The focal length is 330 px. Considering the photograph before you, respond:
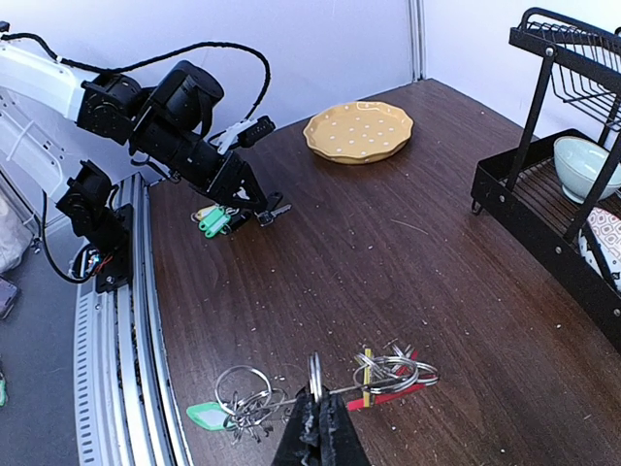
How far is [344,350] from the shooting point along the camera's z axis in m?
0.325

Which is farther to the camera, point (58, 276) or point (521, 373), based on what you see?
point (58, 276)

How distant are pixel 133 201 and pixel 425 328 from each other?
552 mm

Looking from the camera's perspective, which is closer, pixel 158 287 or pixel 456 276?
pixel 456 276

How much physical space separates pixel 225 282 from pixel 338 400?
0.352 m

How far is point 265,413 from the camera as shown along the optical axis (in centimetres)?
29.3

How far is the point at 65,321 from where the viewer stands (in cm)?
40.4

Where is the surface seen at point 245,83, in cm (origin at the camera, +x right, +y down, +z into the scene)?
(-14.5, -30.6, 62.9)

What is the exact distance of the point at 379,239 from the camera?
0.416 m

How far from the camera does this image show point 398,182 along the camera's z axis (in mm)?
484

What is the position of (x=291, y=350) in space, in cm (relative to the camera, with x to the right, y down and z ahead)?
(-2.5, 12.9, 33.5)

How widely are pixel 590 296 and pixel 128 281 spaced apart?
1.956ft

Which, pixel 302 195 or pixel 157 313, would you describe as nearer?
pixel 157 313

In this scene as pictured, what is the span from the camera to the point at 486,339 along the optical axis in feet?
0.984

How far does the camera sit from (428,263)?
1.242 ft

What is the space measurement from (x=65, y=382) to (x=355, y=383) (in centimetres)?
39.2

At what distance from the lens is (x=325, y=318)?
14.00 inches

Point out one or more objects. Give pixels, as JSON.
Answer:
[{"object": "keyring", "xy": [393, 373]}]
